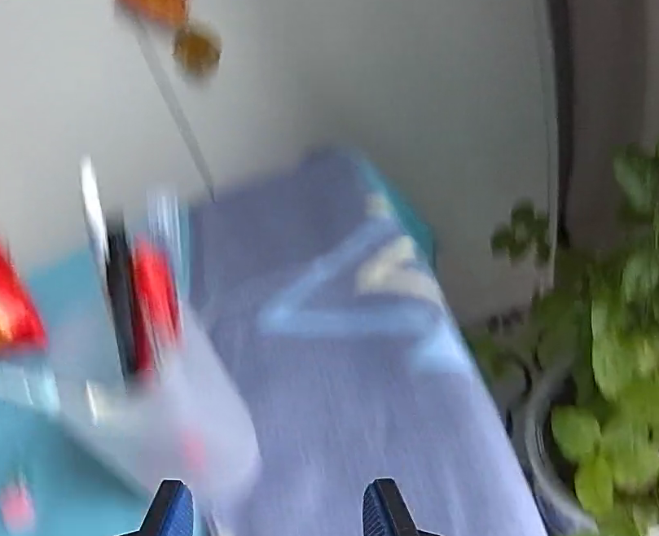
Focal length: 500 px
Input: How far into the scene is the point at (253, 225), counting from the camera?
Output: About 16in.
Input: How far into the scene is the point at (460, 456), counting from the camera?
Output: About 9in.
Input: How far into the scene is the point at (120, 479), counting from the camera?
Output: About 10in.
Input: How far into the scene is the point at (446, 173), counting from the camera?
Output: About 30in.
